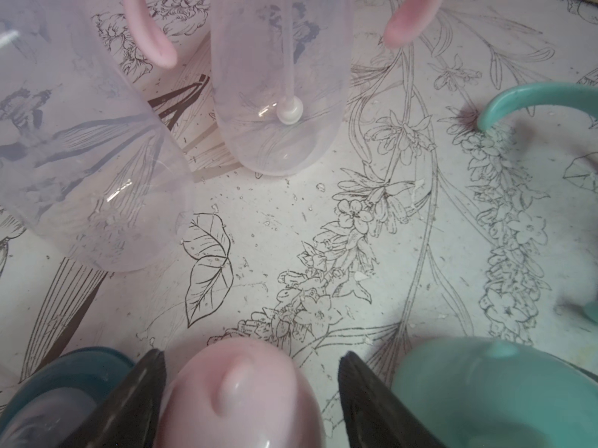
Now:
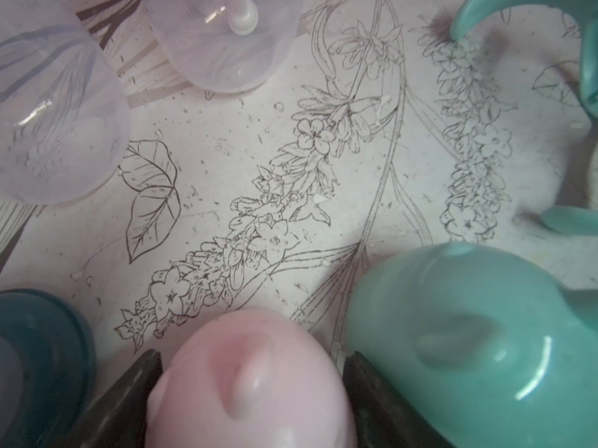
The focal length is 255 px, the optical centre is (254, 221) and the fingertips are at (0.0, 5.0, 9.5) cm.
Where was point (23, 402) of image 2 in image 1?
out of view
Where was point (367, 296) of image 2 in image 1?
[411, 381]
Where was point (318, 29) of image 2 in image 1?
[354, 117]
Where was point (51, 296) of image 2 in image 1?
[123, 356]
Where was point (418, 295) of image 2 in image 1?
[464, 393]
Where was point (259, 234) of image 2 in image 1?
[304, 308]
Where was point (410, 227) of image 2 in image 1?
[450, 311]
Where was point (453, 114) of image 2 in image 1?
[485, 200]
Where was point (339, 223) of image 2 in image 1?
[379, 301]
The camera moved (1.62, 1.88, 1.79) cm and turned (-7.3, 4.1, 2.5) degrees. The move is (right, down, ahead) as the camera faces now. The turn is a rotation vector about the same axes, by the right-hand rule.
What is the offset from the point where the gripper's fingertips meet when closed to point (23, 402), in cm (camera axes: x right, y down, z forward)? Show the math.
Match in image 1: out of view, so can't triangulate
Depth by eye ≈ 8.5 cm
Right of the camera ≈ -7.7 cm
Down from the camera ≈ 5.7 cm
Offset = (right, down, depth) - fingertips = (-7.7, 5.7, 8.5) - (0.0, 5.0, 9.5) = (-7.7, 0.7, -1.0) cm
Between the fingers? no
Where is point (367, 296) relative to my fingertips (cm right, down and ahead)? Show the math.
Match in image 1: (411, 381)
Lens distortion: small, but non-square pixels can throw off triangulation
Depth by eye ≈ 10.3 cm
Right of the camera = (x - centre x) × depth / focal length = (367 - 254) × 10.3 / 255 = 4.6 cm
Down from the camera = (y - centre y) × depth / focal length = (296 - 221) × 10.3 / 255 = 3.0 cm
Offset = (right, down, depth) - fingertips = (4.6, 3.0, 10.3) - (0.0, 5.0, 9.5) = (4.6, -2.0, 0.8) cm
Between the fingers? no
